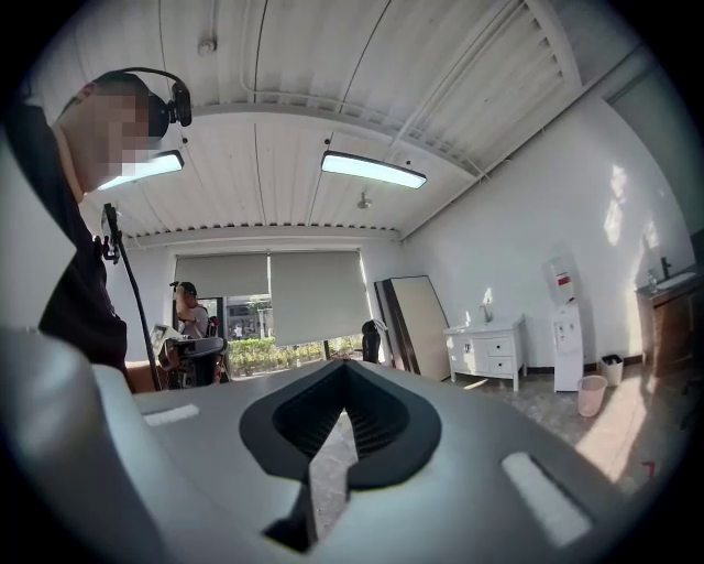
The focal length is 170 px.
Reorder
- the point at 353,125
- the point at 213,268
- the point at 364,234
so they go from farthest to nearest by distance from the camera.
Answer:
1. the point at 364,234
2. the point at 213,268
3. the point at 353,125

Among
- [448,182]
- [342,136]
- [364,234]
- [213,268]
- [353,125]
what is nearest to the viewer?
[353,125]

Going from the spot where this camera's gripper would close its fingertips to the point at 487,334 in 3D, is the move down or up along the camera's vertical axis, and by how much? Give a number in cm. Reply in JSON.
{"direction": "down", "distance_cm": 63.7}

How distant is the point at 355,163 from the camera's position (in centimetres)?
136.2

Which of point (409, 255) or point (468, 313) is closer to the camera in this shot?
point (468, 313)

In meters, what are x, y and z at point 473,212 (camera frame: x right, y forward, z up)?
(1.976, 2.130, 1.047)

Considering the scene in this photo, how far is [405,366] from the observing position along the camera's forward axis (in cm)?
252.6

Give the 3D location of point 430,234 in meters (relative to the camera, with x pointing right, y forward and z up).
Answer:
(1.640, 3.007, 0.883)

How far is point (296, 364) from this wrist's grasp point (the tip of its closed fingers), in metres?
2.99

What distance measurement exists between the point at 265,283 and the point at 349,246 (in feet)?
5.66

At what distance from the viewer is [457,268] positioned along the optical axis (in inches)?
99.91

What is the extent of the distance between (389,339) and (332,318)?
107.5 centimetres

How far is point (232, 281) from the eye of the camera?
8.238ft

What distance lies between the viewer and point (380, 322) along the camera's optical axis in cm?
218.9

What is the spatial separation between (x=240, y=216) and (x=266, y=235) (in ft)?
1.74

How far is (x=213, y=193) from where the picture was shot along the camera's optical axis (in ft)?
5.51

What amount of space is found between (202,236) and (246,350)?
2.05 meters

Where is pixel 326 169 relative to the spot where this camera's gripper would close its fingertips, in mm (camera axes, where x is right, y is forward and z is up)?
(-188, 1265, 1071)

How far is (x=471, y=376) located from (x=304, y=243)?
11.593ft

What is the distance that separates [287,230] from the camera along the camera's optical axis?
9.083 feet

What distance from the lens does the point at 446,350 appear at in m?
2.50

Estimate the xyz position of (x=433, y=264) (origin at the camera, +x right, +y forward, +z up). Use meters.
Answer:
(1.687, 3.010, 0.274)

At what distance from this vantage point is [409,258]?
142.78 inches

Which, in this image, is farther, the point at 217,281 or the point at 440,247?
the point at 440,247

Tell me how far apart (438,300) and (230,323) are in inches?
147.67

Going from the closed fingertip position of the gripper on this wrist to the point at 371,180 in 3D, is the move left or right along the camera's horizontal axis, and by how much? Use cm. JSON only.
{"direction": "right", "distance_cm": 33.9}

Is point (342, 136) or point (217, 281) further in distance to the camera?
point (217, 281)
